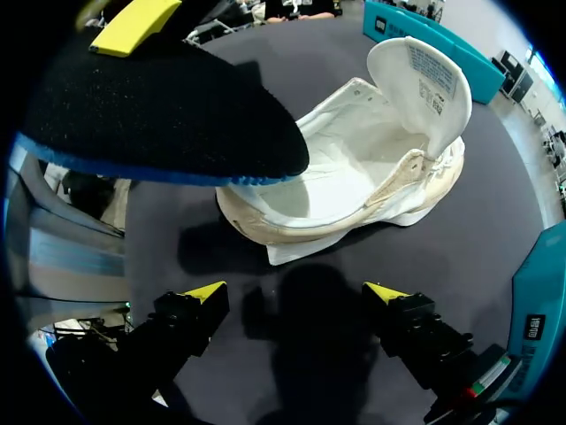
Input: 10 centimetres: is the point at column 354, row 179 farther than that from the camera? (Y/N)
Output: Y.
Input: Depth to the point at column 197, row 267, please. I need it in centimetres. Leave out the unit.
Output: 19.4
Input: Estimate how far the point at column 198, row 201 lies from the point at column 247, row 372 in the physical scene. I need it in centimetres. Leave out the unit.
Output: 22.0
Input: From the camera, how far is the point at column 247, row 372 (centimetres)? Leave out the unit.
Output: 15.5
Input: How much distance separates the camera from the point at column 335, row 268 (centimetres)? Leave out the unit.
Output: 18.1
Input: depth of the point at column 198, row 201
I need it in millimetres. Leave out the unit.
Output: 217
